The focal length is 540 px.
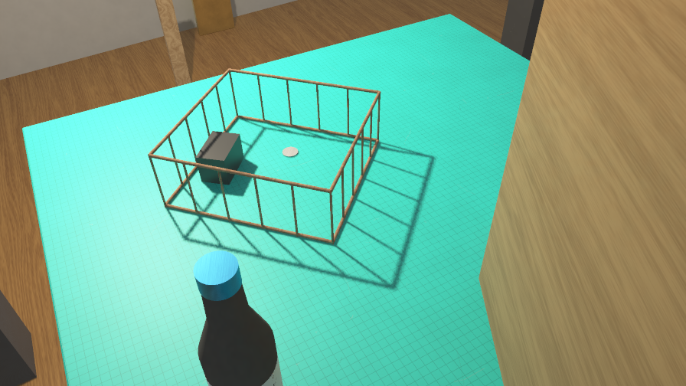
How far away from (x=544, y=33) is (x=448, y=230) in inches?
13.17

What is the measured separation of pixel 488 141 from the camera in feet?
2.785

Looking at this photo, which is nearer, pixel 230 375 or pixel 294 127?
pixel 230 375

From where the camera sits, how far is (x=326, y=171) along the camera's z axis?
801 mm

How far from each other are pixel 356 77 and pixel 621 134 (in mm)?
734

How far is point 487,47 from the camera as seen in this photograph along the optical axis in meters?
1.083

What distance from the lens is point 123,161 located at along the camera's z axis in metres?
0.827

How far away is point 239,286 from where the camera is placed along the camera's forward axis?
37.0 centimetres

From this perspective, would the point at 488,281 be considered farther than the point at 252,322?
Yes

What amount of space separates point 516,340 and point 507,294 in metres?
0.047

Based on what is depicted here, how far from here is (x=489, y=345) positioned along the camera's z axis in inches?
22.77

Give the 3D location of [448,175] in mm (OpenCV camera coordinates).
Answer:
(154, -25, 788)

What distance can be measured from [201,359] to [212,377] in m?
0.016

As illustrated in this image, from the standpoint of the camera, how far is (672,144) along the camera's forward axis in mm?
255

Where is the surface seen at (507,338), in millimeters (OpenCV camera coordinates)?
(161, 143, 530)

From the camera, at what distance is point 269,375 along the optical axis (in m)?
0.427

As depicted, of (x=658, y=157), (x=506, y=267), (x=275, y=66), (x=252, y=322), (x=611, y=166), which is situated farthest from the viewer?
(x=275, y=66)
